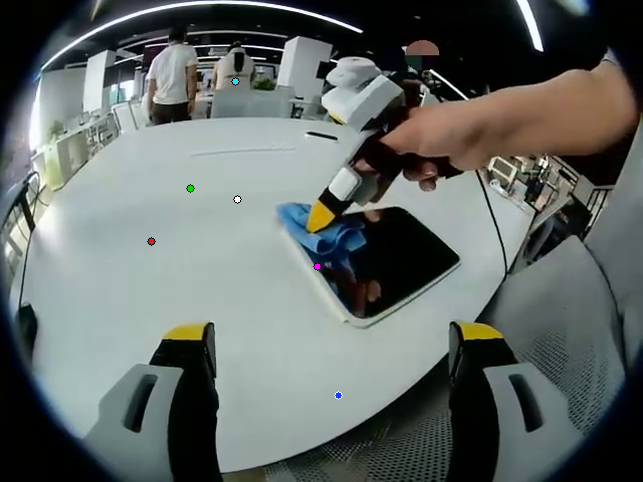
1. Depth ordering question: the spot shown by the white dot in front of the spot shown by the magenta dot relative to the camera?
no
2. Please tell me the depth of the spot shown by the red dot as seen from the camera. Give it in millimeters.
215 mm
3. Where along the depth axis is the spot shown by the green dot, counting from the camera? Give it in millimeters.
332 mm
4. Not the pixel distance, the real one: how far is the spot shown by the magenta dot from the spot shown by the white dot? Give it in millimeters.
193 mm
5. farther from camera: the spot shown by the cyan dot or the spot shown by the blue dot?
the spot shown by the cyan dot
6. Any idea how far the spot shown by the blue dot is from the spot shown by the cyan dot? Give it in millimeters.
2713 mm
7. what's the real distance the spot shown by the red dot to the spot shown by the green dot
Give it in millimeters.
156 mm
